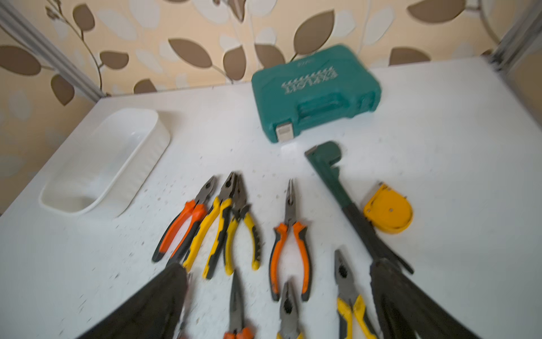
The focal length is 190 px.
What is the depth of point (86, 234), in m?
0.384
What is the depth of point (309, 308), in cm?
25.2
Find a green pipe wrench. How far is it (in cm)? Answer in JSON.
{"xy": [328, 167], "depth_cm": 33.0}
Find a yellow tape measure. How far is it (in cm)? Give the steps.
Position in the image: (387, 211)
Edge pixels: (375, 226), (400, 194)
Apparent size = sqrt((400 - 375)^2 + (226 - 194)^2) = 41 px
Physical size ≈ 6.1 cm
Depth = focal length * physical size / apparent size = 190 * 6.1 / 41 = 28.3 cm
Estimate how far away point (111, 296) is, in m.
0.311
